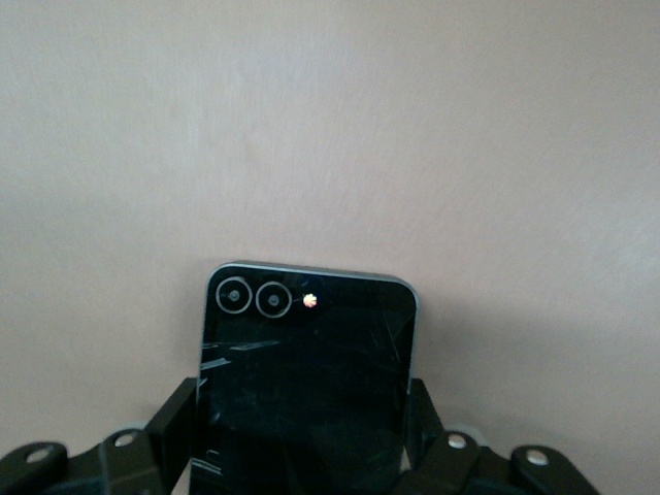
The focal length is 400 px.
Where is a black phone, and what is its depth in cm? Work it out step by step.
Position in the image: (303, 382)
Opposite edges: (198, 376), (406, 396)
Span in the image = √((406 − 198)² + (396 − 376)²) = 209 px
True span ≈ 7.4 cm
Distance from the camera = focal length × true span ÷ span in the image = 400 × 7.4 ÷ 209 = 14.2 cm
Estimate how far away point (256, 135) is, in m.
0.155
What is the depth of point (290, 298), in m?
0.140
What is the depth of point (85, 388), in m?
0.158
